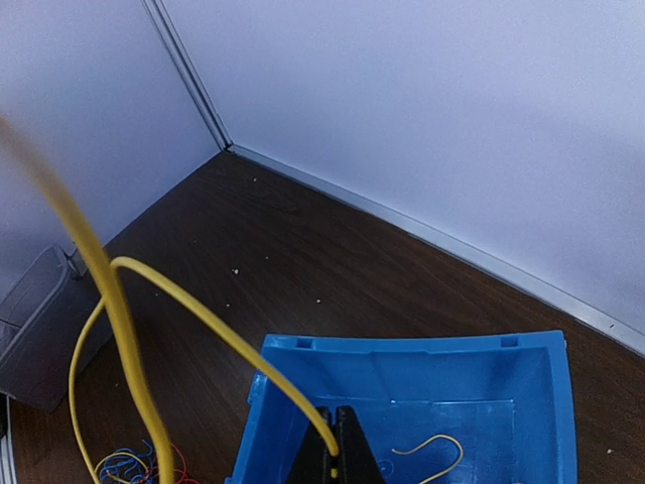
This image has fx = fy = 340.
Prompt: Please identify which of the surface at x=503, y=456 and the surface at x=548, y=459 is nearest the camera.
Response: surface at x=548, y=459

Prompt: i need the depth for the surface at x=423, y=178
Report lengths in inches. Round it. Digits only.
Response: 15

Prompt: Distance of the surface at x=341, y=144 from the lens, in inches? Round it. Digits only.
Response: 18

Prompt: Let me know the depth of the surface at x=345, y=345. Report lengths in inches. Round it. Digits only.
Response: 9

